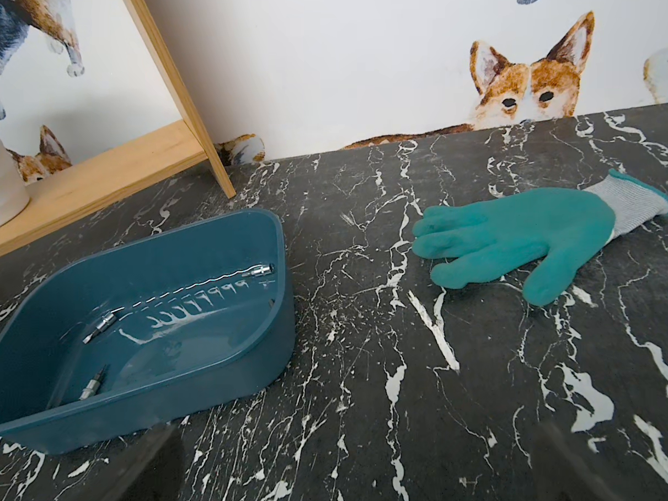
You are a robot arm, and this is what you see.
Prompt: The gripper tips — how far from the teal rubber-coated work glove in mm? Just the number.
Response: 298

